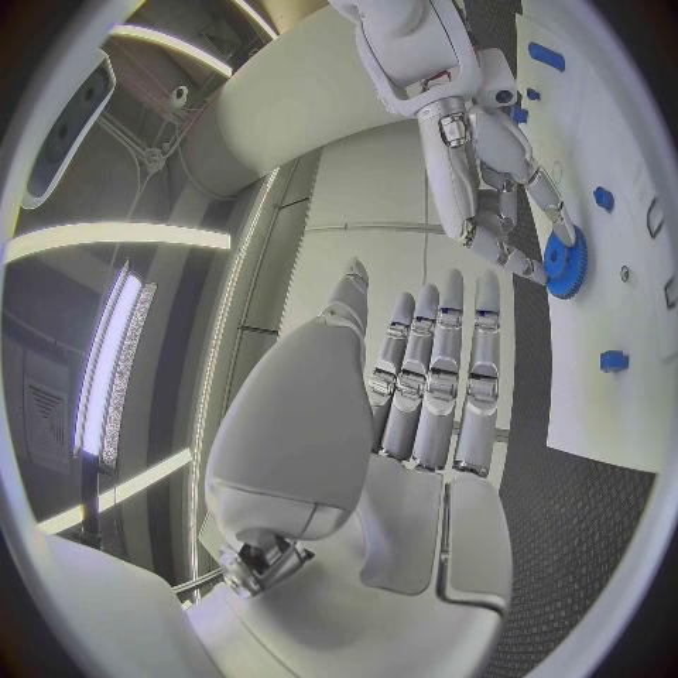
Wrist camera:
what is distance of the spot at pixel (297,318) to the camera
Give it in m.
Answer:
About 1.25m
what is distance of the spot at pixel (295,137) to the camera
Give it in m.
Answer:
About 1.11m
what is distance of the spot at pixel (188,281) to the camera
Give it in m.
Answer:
About 1.68m
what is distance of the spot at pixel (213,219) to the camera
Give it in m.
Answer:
About 1.79m
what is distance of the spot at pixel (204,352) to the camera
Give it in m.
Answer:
About 1.52m
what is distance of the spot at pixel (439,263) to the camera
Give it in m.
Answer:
About 0.90m
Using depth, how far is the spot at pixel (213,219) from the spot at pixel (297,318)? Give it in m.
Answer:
About 1.66m
